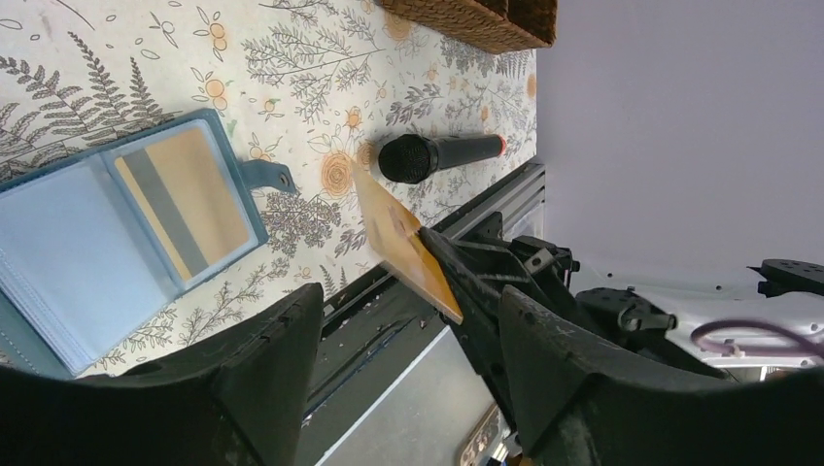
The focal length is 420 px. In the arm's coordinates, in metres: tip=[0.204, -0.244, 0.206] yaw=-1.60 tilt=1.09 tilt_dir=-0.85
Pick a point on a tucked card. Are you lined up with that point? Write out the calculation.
Tucked card: at (185, 198)
Where the gripper would land, going straight down: (163, 228)
Error right in the image: about 0.015 m
Error up in the image: about 0.016 m
Image right, in the arm's axes = (cos(yaw), sin(yaw)) = (cos(-1.60), sin(-1.60)) = (-0.029, -1.000)
Image up, in the arm's axes = (-sin(yaw), cos(yaw)) = (1.000, -0.029)
Move = error right * image right + error up * image up = 0.015 * (-0.029, -1.000) + 0.016 * (1.000, -0.029) = (0.016, -0.015) m
Goal = tip + move = (0.204, -0.244) + (0.016, -0.015) = (0.220, -0.259) m
Distance to move = sqrt(0.016^2 + (-0.015)^2) = 0.022 m
Lined up (within 0.02 m)? 0.022 >= 0.02, so no
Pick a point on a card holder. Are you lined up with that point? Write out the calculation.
Card holder: at (58, 252)
Where the gripper would land, going straight down: (163, 228)
Error right in the image: about -0.054 m
Error up in the image: about -0.004 m
Image right, in the arm's axes = (cos(yaw), sin(yaw)) = (cos(-1.60), sin(-1.60)) = (-0.029, -1.000)
Image up, in the arm's axes = (-sin(yaw), cos(yaw)) = (1.000, -0.029)
Move = error right * image right + error up * image up = -0.054 * (-0.029, -1.000) + (-0.004) * (1.000, -0.029) = (-0.002, 0.054) m
Goal = tip + move = (0.204, -0.244) + (-0.002, 0.054) = (0.202, -0.190) m
Distance to move = sqrt((-0.002)^2 + 0.054^2) = 0.054 m
Lined up (within 0.02 m)? 0.054 >= 0.02, so no
